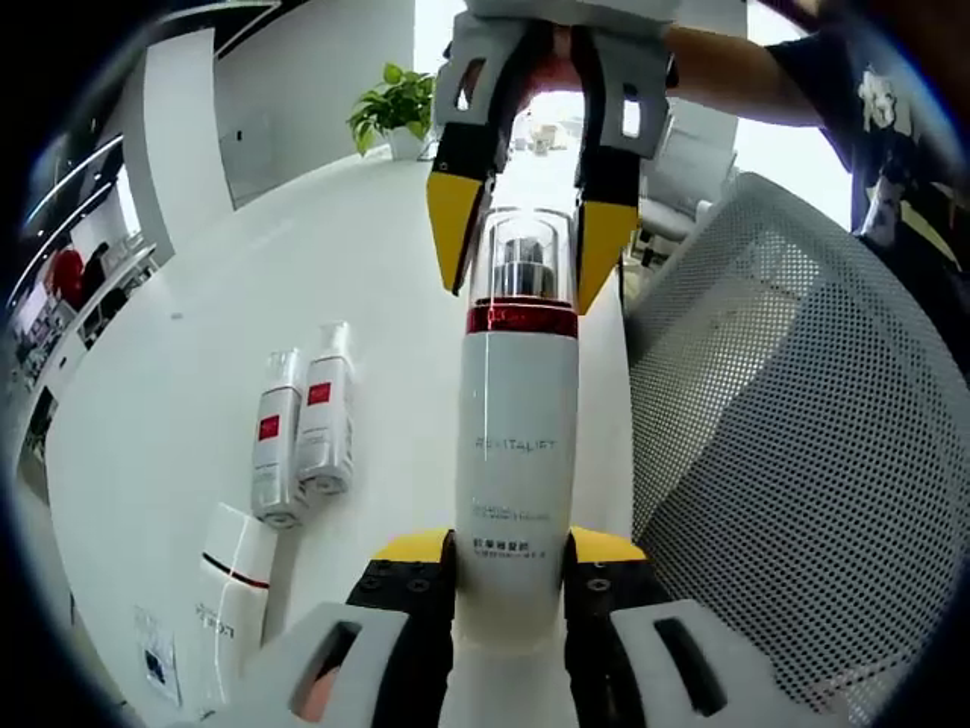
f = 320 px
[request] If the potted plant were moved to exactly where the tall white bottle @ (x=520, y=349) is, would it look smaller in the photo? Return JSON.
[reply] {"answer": "no"}
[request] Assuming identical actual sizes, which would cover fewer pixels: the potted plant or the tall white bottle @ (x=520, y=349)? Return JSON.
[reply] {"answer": "the potted plant"}
